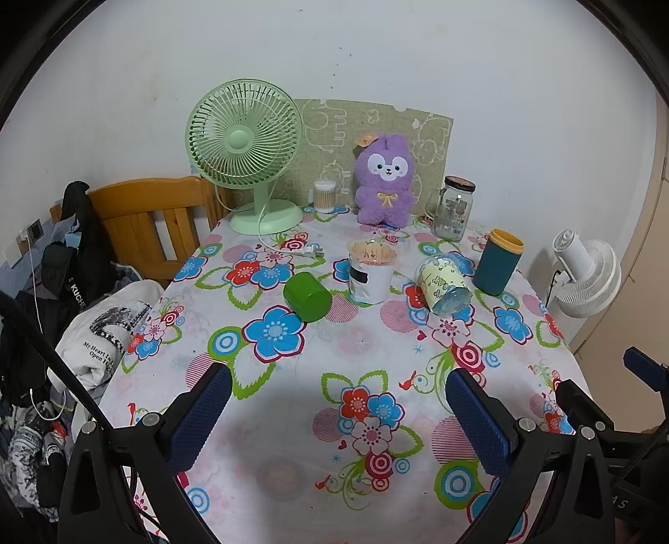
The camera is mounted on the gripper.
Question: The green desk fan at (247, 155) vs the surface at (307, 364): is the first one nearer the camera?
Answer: No

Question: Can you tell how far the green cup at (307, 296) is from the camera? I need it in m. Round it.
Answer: Roughly 0.31 m

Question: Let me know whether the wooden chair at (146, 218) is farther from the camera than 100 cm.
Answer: No

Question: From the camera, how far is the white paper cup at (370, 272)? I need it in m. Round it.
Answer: Roughly 0.34 m

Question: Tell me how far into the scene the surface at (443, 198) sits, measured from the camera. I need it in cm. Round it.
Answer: Roughly 51 cm

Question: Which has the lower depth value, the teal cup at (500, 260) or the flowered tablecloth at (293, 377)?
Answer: The flowered tablecloth

